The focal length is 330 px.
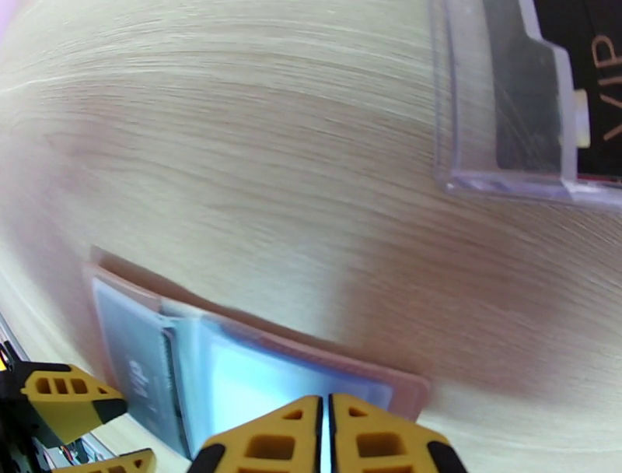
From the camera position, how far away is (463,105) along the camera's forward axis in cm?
7.7

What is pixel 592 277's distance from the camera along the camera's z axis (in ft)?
0.240

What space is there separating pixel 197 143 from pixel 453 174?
83 millimetres

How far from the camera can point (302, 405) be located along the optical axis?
80mm

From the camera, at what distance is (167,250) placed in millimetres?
115

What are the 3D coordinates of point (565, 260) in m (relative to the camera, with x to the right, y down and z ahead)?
(0.073, 0.005, 0.076)

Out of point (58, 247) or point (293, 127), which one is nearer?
point (293, 127)

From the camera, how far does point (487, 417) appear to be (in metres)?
0.091

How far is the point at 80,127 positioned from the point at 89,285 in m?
0.083

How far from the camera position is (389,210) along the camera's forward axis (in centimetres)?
8.9

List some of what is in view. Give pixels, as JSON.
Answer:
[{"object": "clear rack", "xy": [505, 101]}]

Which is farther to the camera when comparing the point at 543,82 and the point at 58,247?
the point at 58,247

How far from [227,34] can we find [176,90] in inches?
1.10

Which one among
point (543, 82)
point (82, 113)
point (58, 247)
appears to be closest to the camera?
point (543, 82)

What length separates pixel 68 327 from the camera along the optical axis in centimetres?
15.8

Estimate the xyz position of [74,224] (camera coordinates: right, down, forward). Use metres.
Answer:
(-0.131, -0.011, 0.135)

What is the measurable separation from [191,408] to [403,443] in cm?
10.1

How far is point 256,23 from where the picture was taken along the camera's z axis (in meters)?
0.088
